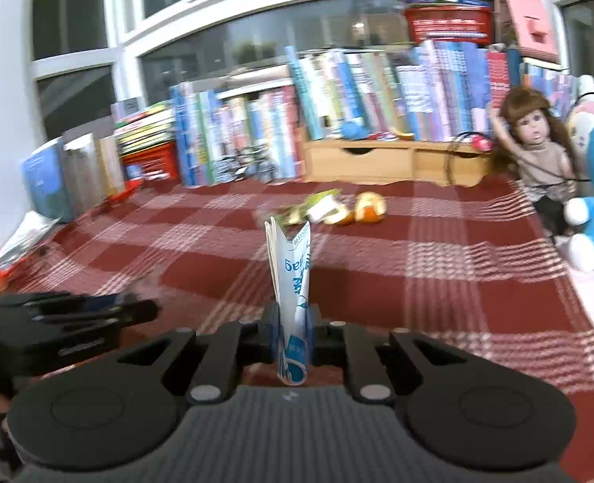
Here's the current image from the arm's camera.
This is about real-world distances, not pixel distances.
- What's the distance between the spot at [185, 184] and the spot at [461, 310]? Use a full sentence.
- The distance of the spot at [185, 184] from the spot at [461, 310] is about 73.1cm.
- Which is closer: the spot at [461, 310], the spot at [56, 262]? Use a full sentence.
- Of the spot at [461, 310] and the spot at [56, 262], the camera is closer to the spot at [461, 310].
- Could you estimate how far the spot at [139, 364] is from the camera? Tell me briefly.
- The depth of the spot at [139, 364] is 6.8cm.
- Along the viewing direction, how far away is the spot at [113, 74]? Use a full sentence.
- Along the camera's viewing axis, the spot at [113, 74] is 81.9cm out.
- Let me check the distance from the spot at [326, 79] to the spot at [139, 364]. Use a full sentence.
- The segment joining the spot at [326, 79] and the spot at [139, 364] has a length of 66.5cm.
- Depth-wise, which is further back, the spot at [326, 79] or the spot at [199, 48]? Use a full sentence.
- In terms of distance to the camera, between the spot at [326, 79] and the spot at [199, 48] the larger belongs to the spot at [199, 48].
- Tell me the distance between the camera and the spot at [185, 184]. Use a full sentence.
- In this image, the depth of the spot at [185, 184] is roughly 75.8cm.
